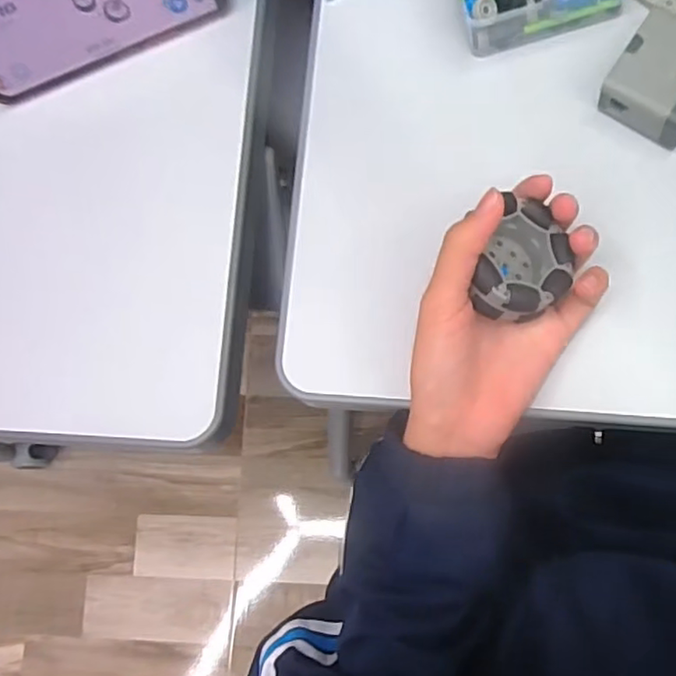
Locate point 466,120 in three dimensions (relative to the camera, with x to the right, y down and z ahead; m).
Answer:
(0.084, -0.125, 0.397)

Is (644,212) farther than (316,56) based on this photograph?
No

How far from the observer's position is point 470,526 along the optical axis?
12.21 inches

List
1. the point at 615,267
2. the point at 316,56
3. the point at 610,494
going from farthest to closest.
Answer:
the point at 316,56 > the point at 610,494 > the point at 615,267

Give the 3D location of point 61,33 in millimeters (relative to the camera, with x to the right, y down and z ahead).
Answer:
(-150, -167, 436)

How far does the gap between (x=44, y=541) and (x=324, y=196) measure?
3.048 ft

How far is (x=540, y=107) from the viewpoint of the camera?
0.381 metres

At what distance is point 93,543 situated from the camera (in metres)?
1.042

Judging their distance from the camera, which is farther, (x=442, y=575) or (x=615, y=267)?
(x=615, y=267)

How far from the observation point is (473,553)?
1.016 ft

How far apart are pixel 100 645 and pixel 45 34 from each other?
87.8 centimetres

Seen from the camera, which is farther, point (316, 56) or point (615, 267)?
point (316, 56)

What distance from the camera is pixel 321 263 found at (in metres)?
0.392

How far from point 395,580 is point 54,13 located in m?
0.375

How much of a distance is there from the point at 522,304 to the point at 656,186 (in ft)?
0.405

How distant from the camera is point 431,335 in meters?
0.300

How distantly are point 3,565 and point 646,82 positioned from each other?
115.1 cm

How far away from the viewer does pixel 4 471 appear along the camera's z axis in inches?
44.47

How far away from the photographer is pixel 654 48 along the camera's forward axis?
13.44 inches

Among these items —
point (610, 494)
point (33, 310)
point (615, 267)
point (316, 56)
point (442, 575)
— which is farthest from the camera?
point (33, 310)

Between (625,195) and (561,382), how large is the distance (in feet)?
0.374

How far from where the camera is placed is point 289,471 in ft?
3.400

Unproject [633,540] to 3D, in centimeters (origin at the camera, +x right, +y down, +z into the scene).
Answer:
(20.3, 13.8, 37.5)
